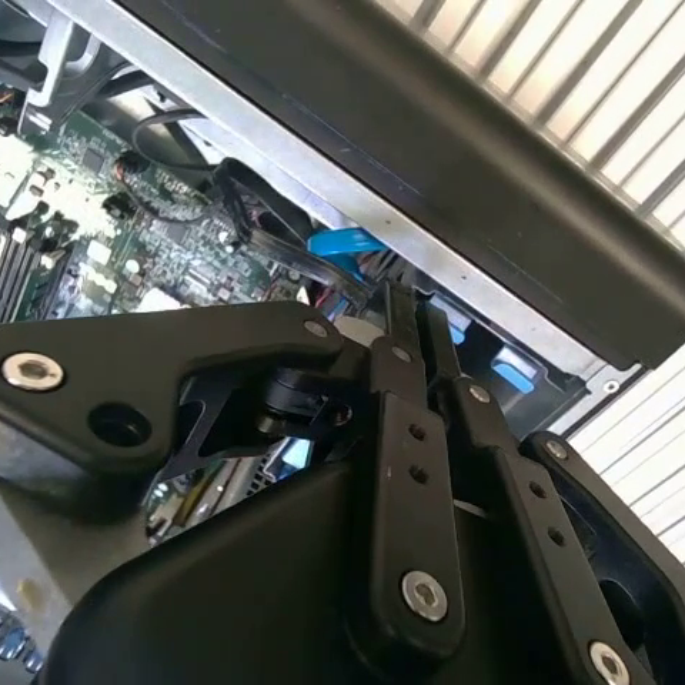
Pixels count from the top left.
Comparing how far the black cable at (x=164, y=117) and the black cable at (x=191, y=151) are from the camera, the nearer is the black cable at (x=164, y=117).
